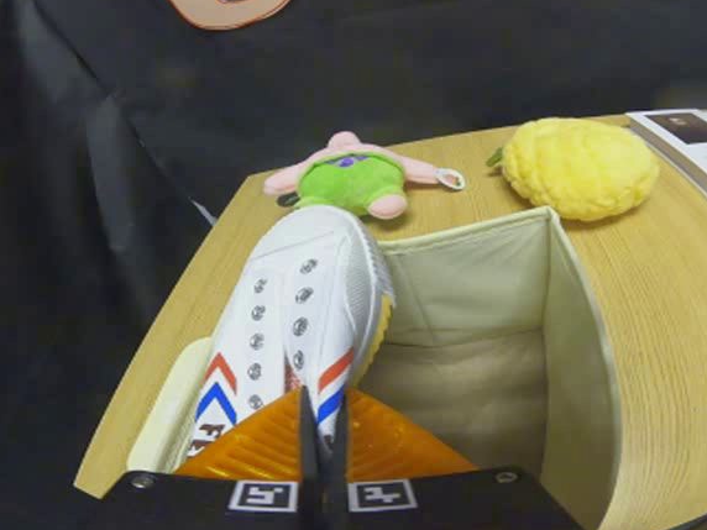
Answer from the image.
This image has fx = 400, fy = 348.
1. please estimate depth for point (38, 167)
24.8 inches
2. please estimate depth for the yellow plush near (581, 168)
12.9 inches
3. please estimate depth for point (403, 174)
18.9 inches
